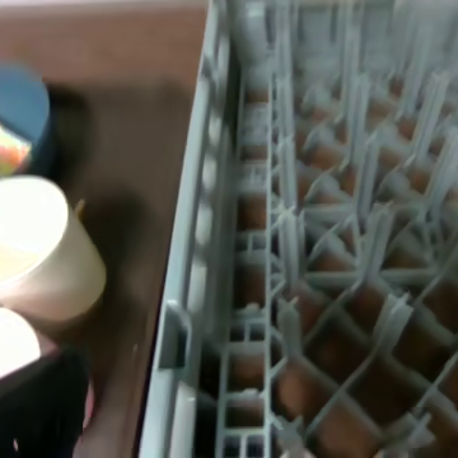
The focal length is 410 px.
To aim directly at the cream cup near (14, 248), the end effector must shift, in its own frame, down.
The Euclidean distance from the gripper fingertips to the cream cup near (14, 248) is 21 centimetres.
